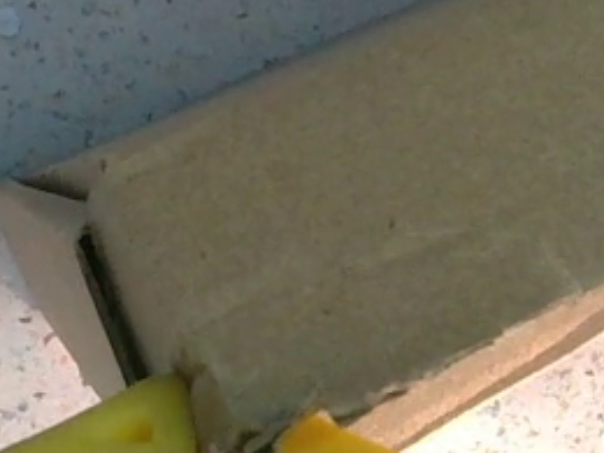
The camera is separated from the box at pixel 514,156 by 11.1 centimeters.
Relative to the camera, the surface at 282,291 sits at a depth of 9.7 centimeters.
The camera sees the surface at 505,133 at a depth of 11.4 centimeters.
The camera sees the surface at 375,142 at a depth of 11.3 centimeters.
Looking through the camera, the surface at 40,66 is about 22.4 centimeters away.
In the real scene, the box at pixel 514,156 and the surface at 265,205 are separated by 3.0 centimeters, point to point.
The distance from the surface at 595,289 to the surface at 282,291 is 3.2 centimeters.
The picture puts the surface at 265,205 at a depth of 10.5 centimeters.
